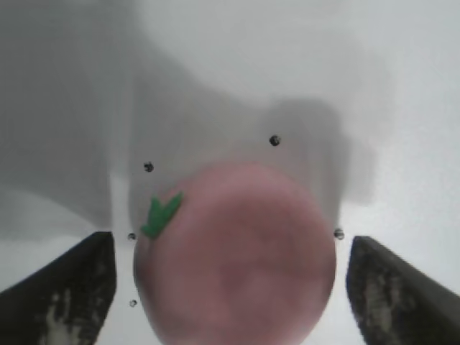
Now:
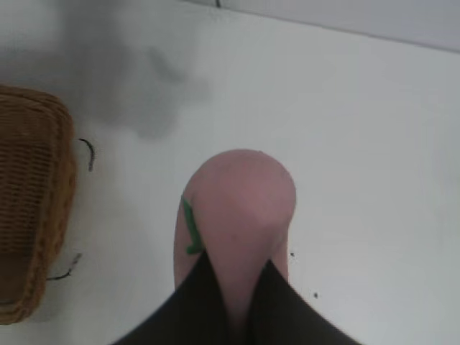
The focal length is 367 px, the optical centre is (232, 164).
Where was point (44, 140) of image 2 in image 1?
out of view
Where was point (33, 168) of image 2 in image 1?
out of view
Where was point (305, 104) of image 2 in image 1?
out of view
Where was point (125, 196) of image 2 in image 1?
out of view
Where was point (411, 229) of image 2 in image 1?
out of view
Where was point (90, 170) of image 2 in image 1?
out of view
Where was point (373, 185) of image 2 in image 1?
out of view
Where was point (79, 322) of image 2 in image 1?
out of view
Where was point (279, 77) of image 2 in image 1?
out of view
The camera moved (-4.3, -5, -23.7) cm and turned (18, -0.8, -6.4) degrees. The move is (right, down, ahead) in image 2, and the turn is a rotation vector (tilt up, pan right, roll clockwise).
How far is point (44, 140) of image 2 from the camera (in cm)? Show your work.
In image 1: out of view, so can't triangulate
Estimated depth ≈ 36.5 cm
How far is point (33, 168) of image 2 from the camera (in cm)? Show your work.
In image 1: out of view, so can't triangulate
Estimated depth ≈ 37.6 cm
